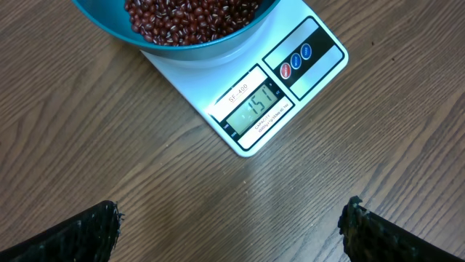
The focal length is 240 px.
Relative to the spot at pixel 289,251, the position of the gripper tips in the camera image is higher.
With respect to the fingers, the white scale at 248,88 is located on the right.
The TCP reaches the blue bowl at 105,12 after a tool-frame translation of 0.10 m left, 0.08 m up and 0.13 m forward.
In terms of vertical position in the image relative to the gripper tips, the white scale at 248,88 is further up.
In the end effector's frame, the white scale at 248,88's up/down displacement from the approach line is 0.01 m up.
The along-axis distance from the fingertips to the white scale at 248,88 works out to 0.15 m.
